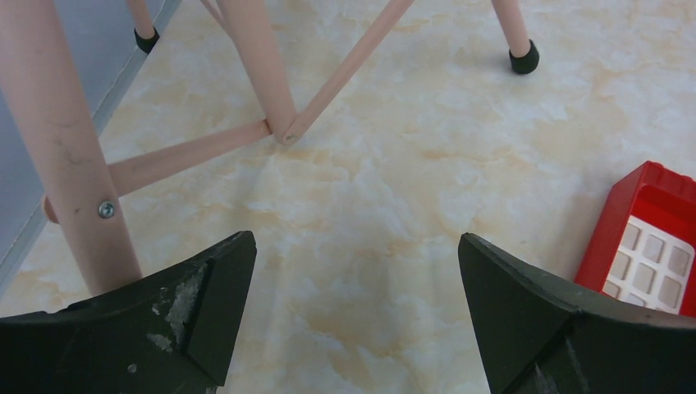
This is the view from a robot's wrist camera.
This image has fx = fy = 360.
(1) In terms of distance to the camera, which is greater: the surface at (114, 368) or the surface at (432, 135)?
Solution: the surface at (432, 135)
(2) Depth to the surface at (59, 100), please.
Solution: 8.4 cm
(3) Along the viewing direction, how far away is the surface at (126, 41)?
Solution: 30.1 cm
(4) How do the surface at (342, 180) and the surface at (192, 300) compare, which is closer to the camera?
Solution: the surface at (192, 300)
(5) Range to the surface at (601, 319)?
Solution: 6.3 cm
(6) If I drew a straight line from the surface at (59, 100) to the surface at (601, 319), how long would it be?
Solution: 12.5 cm
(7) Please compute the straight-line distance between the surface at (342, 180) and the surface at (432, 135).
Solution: 7.4 cm
